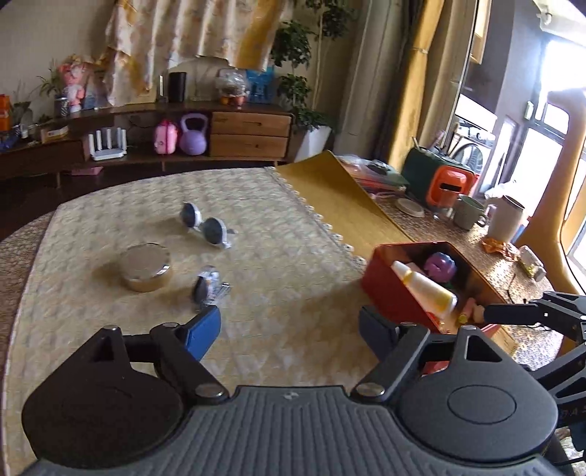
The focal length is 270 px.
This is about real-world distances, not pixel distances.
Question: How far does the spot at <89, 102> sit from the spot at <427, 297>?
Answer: 208.3 centimetres

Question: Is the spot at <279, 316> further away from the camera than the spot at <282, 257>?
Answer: Nope

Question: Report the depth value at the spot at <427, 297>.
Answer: 32.3 centimetres

